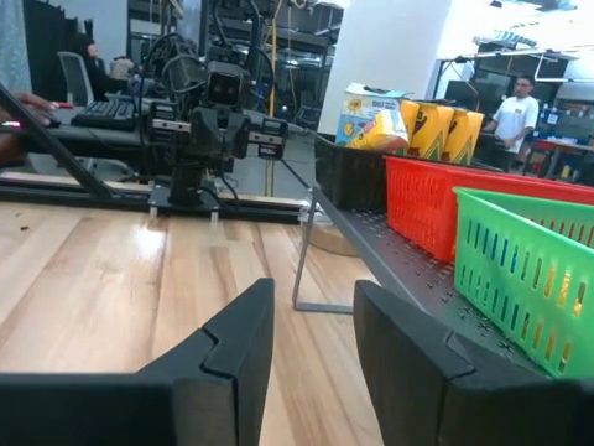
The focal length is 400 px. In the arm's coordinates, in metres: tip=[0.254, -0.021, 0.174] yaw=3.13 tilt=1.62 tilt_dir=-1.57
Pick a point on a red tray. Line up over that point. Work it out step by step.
Red tray: at (420, 181)
Going straight down, the gripper lands: below the image
Offset right in the image ≈ 0.087 m
Offset up in the image ≈ 0.183 m
Image right, in the arm's axes = (cos(yaw), sin(yaw)) = (cos(3.13), sin(3.13)) = (-1.000, 0.012)
Image up, in the arm's axes = (-sin(yaw), cos(yaw)) = (-0.012, -1.000)
Move = offset right · image right + offset up · image up = 0.087 · (-1.000, 0.012) + 0.183 · (-0.012, -1.000) = (-0.089, -0.182) m
Target = tip + move = (0.254, -0.021) + (-0.089, -0.182) = (0.165, -0.203) m
Length of the move = √((-0.089)² + (-0.182)²) = 0.203 m
Lined up already (within 0.02 m)? 0.203 ≥ 0.02, so no
